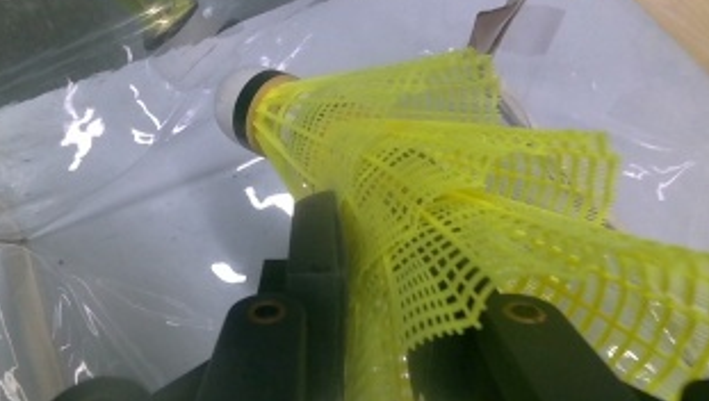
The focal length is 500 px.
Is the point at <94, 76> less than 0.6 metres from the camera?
Yes.
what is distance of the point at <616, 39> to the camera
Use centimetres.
28.8 centimetres.
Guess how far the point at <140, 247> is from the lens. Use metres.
0.210 metres.
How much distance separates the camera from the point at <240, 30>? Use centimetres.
26.5 centimetres.
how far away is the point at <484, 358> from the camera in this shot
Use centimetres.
7.6 centimetres.
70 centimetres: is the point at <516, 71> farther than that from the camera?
No.
